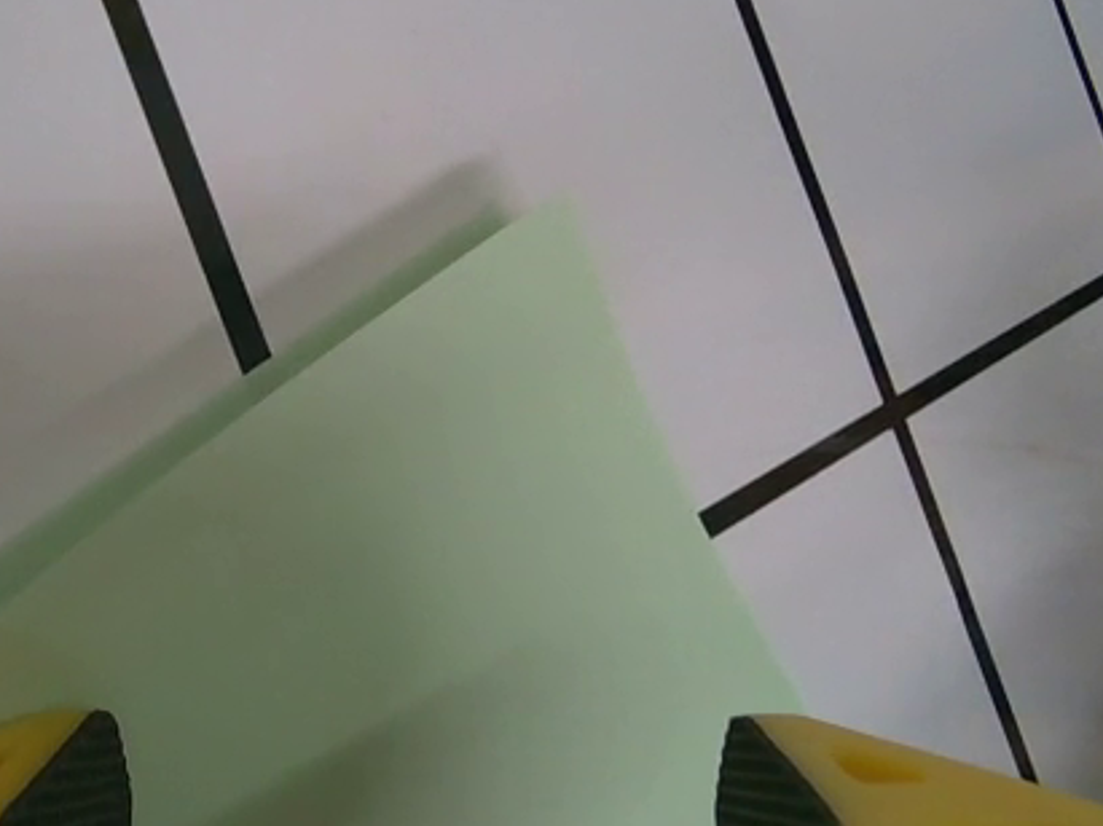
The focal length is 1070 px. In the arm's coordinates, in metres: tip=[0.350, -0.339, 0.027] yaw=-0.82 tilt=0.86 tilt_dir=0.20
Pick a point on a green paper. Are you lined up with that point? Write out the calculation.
Green paper: at (406, 623)
Spot straight below the gripper: (326, 745)
Error right in the picture ≈ 0.009 m
Error up in the picture ≈ 0.013 m
Picture right, in the arm's axes = (cos(yaw), sin(yaw)) = (cos(-0.82), sin(-0.82)) = (0.682, -0.731)
Picture up, in the arm's axes = (-sin(yaw), cos(yaw)) = (0.731, 0.682)
Move = error right × picture right + error up × picture up = 0.009 × (0.682, -0.731) + 0.013 × (0.731, 0.682) = (0.016, 0.002) m
Goal = tip + move = (0.350, -0.339) + (0.016, 0.002) = (0.366, -0.337) m
Length of the move = √(0.016² + 0.002²) = 0.016 m
Lined up (within 0.02 m)? 0.016 < 0.02, so yes
